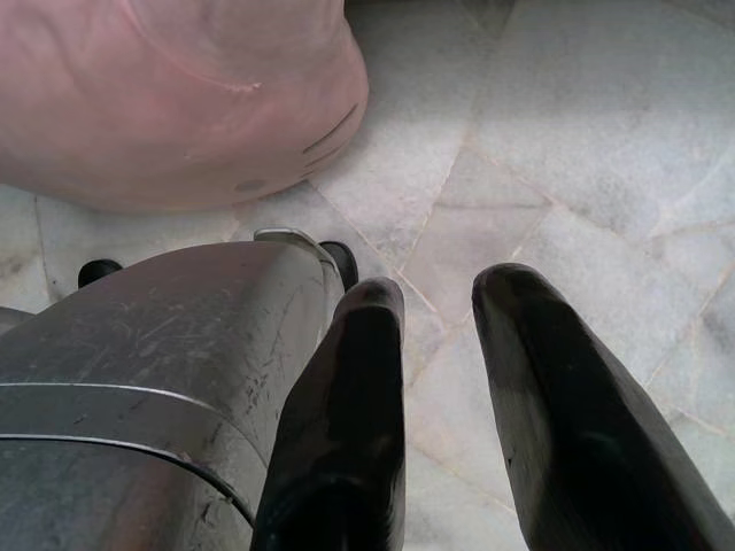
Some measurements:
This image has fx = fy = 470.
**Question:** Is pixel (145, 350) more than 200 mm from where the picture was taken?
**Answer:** No

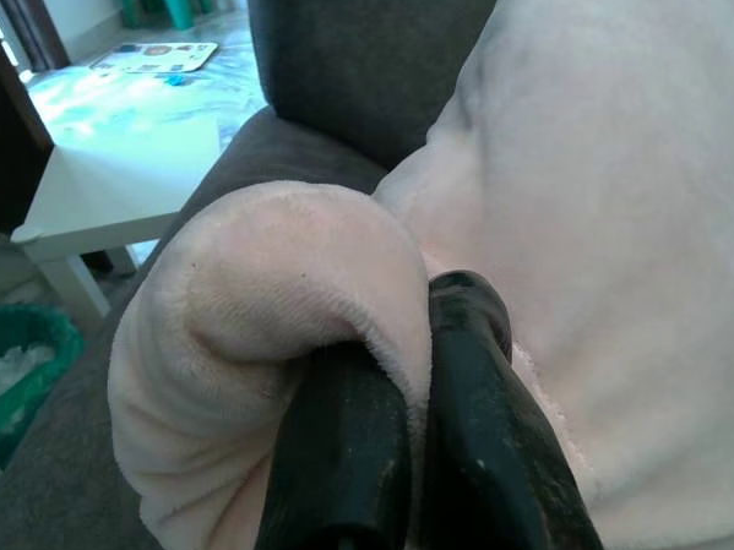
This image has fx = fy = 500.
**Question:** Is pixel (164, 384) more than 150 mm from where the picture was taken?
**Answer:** No

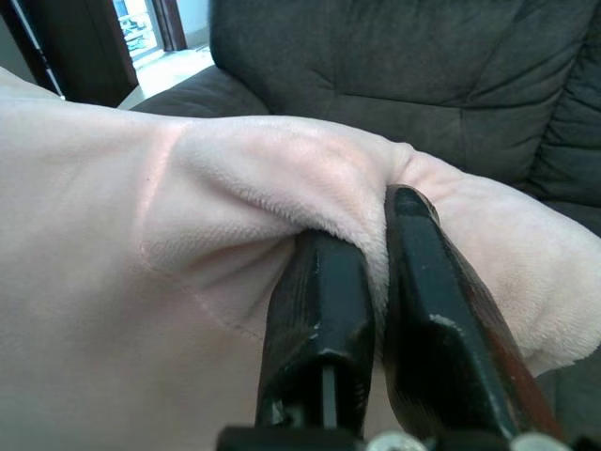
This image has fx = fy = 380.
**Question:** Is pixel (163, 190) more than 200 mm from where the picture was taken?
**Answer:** No

